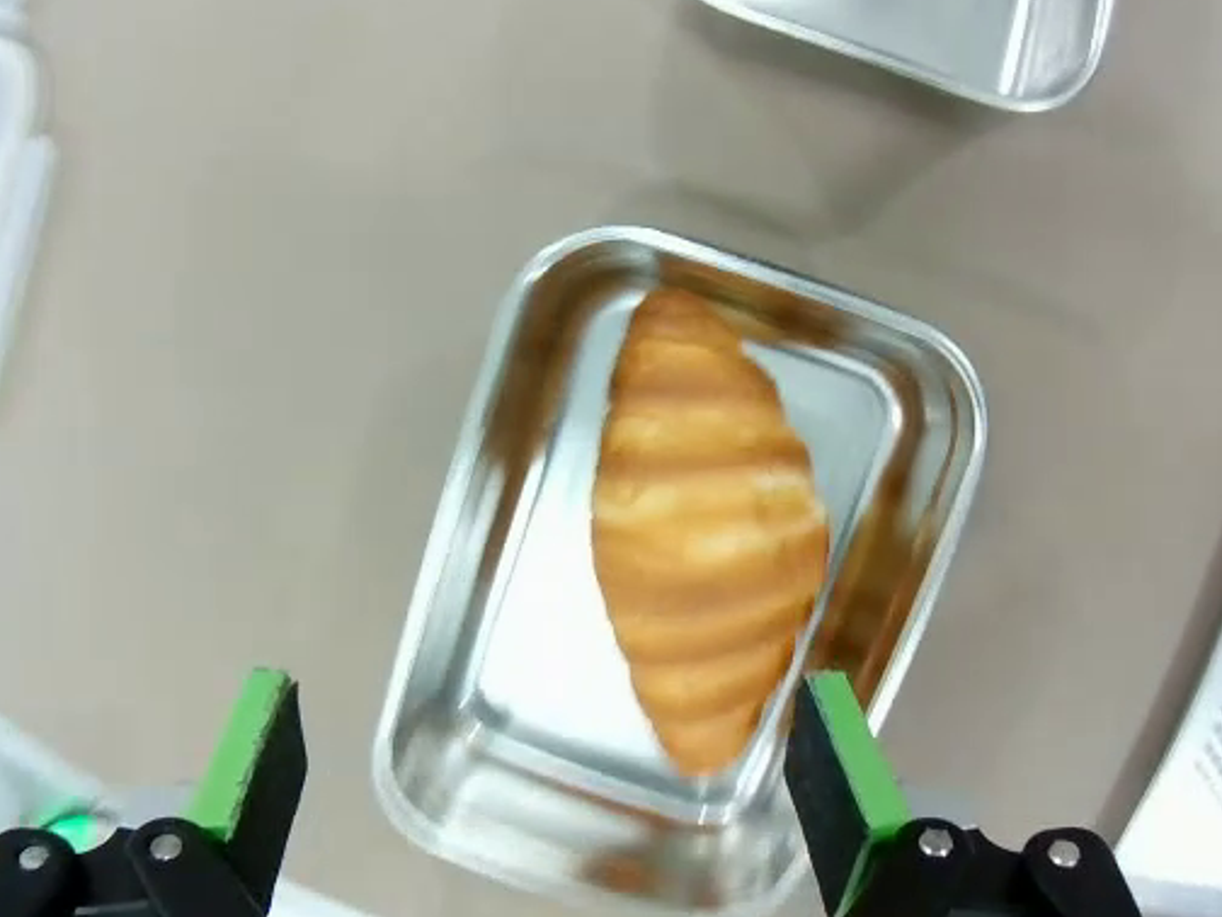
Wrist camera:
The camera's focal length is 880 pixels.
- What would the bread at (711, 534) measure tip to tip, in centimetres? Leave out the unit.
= 12.6
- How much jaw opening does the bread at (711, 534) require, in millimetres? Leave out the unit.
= 63
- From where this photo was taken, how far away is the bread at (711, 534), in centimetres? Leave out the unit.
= 22.7
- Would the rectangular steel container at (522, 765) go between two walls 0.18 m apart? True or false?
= true
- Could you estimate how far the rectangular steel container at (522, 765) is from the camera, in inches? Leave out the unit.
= 10.9
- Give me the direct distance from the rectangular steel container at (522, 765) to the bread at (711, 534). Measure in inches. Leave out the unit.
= 4.4
